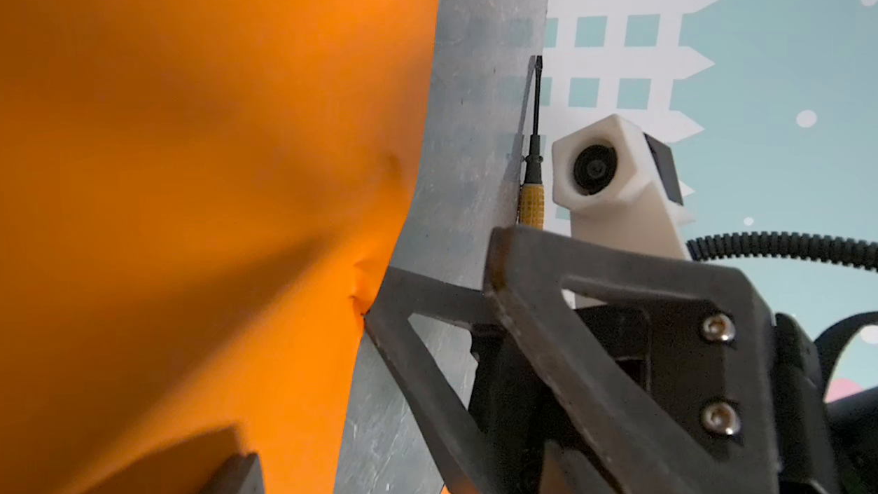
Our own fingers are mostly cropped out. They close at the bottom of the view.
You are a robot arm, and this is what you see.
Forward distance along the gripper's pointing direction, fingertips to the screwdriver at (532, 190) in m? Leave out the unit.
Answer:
0.321
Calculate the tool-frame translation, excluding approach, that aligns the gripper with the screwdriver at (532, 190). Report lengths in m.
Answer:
right by 0.125, down by 0.080
